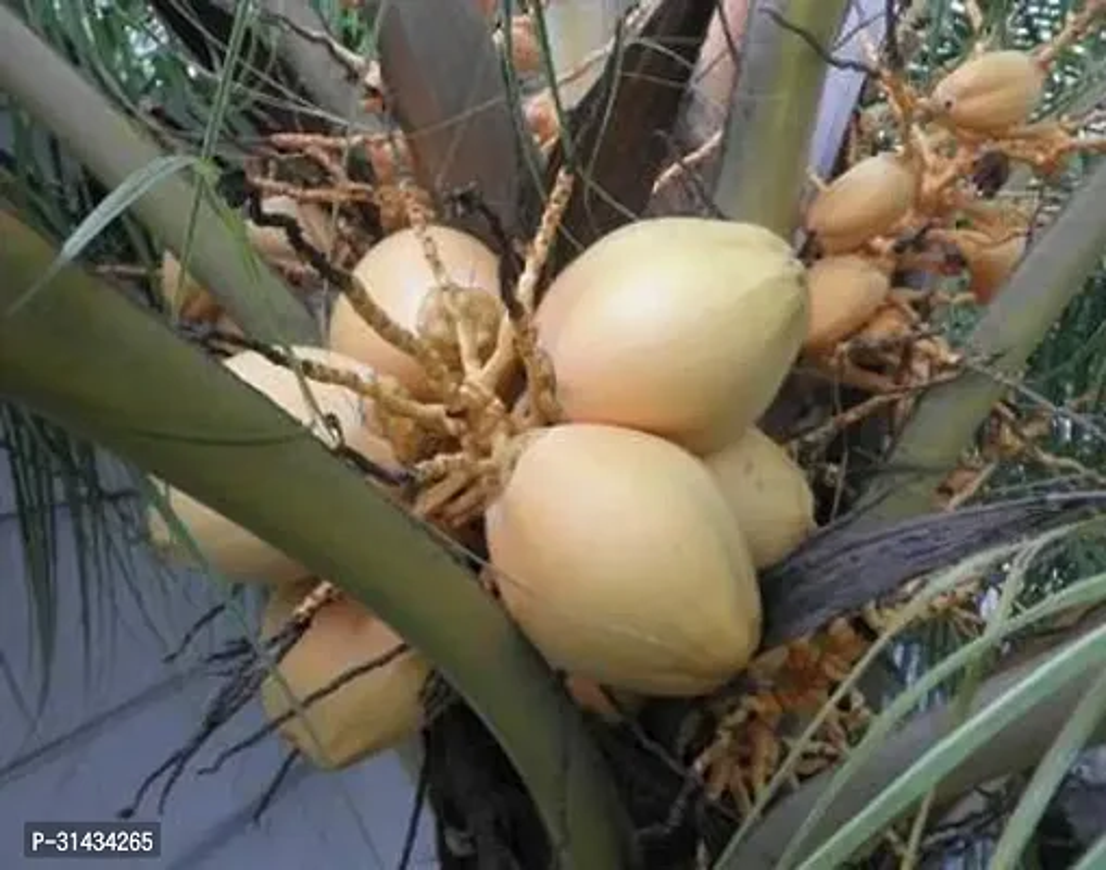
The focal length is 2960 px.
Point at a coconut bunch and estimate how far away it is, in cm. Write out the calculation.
Location: (542, 462)
Opposite edges: (268, 605), (809, 318)
Apparent span = √((809 - 268)² + (605 - 318)²) = 612 px
Actual span ≈ 38.0 cm
Distance = focal length × actual span / apparent span = 2960 × 38.0 / 612 = 183.8 cm
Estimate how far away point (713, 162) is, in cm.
211.0
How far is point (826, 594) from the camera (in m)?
1.871
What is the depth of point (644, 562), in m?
1.767
